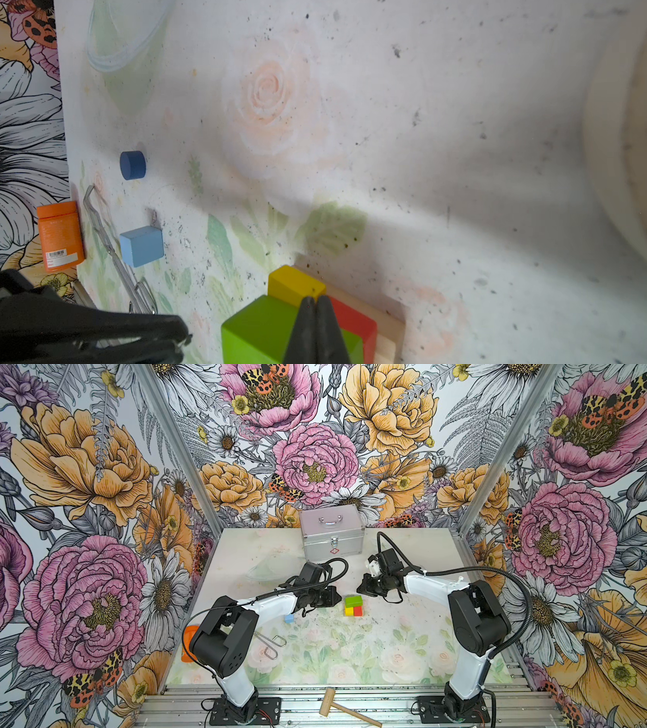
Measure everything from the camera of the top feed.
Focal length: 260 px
In the depth comparison of the orange bottle at x=60, y=234 and the dark blue cylinder at x=133, y=165, the closer one is the dark blue cylinder.
Along its longest axis, the orange bottle at x=60, y=234 measures 110 millimeters.
